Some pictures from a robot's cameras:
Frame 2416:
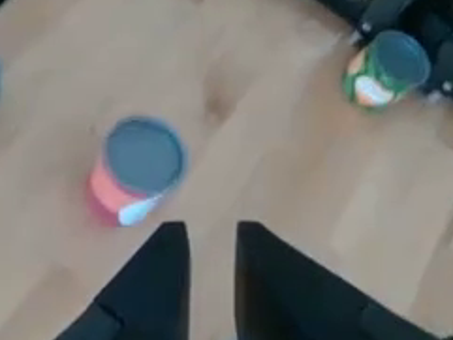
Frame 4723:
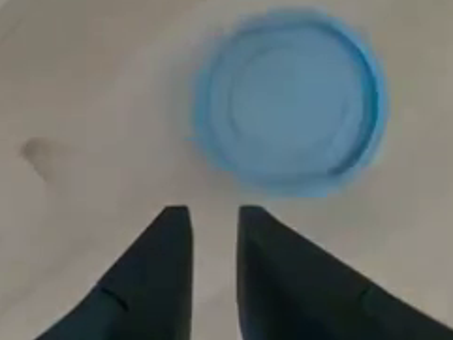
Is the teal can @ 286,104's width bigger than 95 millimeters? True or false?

False.

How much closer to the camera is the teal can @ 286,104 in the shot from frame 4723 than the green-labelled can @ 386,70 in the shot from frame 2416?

371 millimeters.

